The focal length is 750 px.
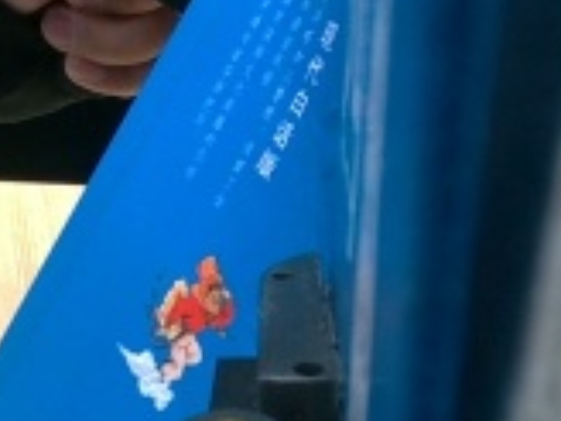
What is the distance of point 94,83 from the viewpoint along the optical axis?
0.26 metres

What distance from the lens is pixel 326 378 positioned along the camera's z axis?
0.264 ft

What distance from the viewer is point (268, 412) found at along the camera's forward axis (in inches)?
3.18

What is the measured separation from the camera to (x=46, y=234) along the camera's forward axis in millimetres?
537

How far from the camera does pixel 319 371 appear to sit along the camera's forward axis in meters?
0.08

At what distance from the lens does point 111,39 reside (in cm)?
24.5
